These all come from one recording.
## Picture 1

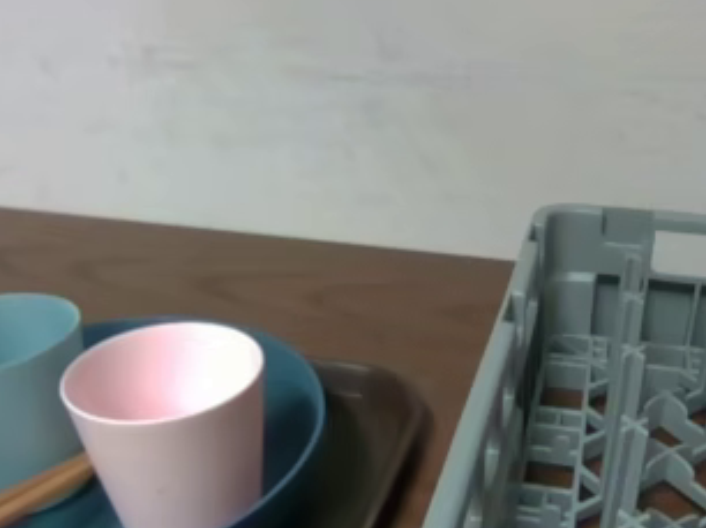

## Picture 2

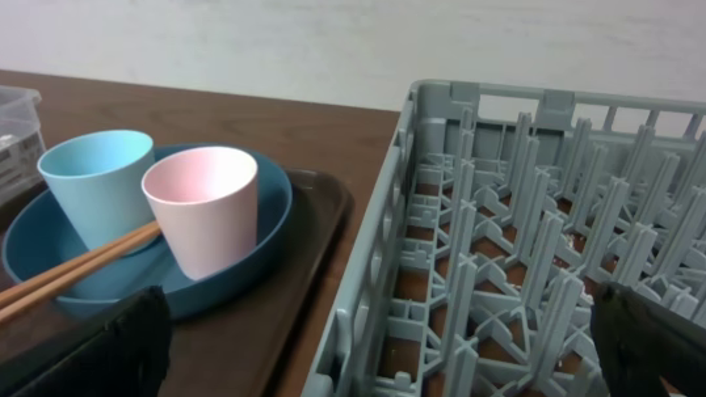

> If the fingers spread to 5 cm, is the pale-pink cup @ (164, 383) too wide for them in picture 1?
yes
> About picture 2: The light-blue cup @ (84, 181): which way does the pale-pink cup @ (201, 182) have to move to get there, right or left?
left
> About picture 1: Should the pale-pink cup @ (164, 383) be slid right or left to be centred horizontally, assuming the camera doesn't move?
right
